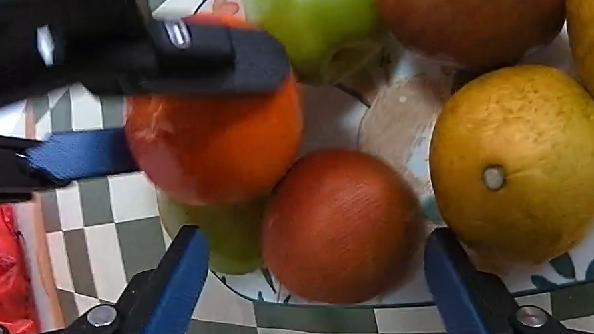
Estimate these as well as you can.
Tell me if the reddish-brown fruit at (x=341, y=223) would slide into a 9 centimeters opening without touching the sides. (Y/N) Y
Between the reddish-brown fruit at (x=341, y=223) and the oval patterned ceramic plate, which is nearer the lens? reddish-brown fruit
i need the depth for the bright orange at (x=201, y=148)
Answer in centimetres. 10.9
